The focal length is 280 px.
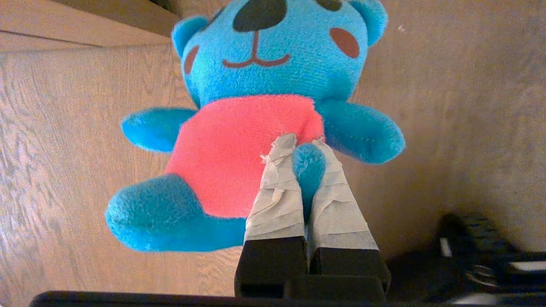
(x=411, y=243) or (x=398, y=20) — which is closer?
(x=398, y=20)

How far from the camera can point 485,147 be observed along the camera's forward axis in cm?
55.8

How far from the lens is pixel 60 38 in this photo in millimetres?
401

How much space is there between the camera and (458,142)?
0.557 metres

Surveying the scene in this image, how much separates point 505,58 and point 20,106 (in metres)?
0.967

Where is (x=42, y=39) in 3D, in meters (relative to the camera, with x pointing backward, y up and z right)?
(-0.393, 0.169, -0.329)

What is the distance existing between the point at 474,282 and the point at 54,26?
2.162 feet

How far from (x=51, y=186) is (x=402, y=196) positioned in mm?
788

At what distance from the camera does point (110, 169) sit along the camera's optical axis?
0.610 metres

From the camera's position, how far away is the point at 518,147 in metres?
0.555

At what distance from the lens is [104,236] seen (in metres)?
0.664

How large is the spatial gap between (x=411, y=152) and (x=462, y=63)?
0.186 m

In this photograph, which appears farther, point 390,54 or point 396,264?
point 396,264

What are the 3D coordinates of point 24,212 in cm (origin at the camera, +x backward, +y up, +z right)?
(-65.6, -13.3, -59.1)

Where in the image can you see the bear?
[256,123]

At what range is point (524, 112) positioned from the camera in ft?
1.755

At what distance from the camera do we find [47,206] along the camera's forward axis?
647 millimetres

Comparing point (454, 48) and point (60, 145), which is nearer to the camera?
point (454, 48)
